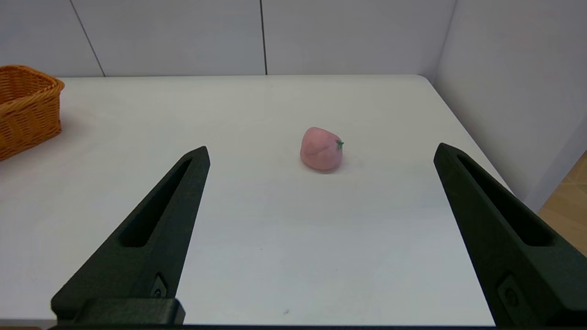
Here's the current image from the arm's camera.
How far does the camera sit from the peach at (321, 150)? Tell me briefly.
The peach at (321, 150) sits 15 in from the camera.

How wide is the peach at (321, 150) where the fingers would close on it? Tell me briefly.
The width of the peach at (321, 150) is 2 in.

